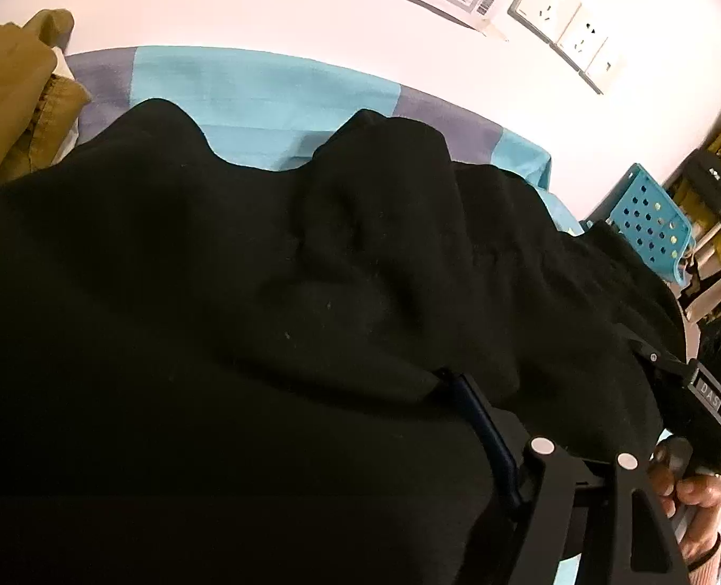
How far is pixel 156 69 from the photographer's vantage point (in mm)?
184

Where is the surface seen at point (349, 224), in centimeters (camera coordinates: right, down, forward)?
(-0.5, -2.8, 13.1)

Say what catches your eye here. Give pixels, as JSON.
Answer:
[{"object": "turquoise perforated basket", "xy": [650, 224]}, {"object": "large black garment", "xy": [251, 314]}, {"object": "white wall", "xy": [240, 1]}]

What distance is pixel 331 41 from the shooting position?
235 mm

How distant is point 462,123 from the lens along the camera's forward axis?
34.3 centimetres

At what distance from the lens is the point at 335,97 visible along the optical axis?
270 mm

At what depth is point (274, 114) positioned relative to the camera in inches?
10.10

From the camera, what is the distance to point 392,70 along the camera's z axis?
27.8 cm

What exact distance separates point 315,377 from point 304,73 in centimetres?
27.4

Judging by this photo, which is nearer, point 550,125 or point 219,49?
point 219,49

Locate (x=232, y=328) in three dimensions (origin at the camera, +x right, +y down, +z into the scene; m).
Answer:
(-0.037, 0.010, 0.089)

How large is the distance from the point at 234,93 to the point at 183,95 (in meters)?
0.046

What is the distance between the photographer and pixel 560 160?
470 millimetres

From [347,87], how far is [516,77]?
226 millimetres

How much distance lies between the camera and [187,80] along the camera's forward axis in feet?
0.667

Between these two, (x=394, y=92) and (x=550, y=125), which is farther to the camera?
(x=550, y=125)

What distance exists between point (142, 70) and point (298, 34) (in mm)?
140

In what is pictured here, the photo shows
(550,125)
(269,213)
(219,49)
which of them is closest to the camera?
(269,213)
